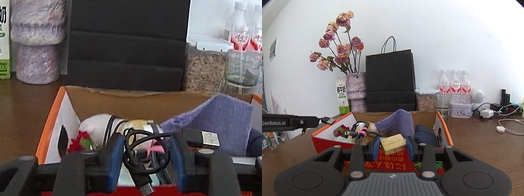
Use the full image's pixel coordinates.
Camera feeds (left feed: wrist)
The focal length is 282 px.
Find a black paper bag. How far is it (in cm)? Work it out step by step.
Location: (131, 18)
Edge pixels: (71, 11), (188, 22)
Apparent size = √((188 - 71)² + (22 - 11)²) = 118 px
True size ≈ 25.4 cm
Depth = focal length × true size / apparent size = 282 × 25.4 / 118 = 60.7 cm
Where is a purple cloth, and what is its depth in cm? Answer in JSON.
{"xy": [219, 118], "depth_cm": 37.3}
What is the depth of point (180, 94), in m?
0.454
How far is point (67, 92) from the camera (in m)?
0.424
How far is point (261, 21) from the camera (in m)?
0.705
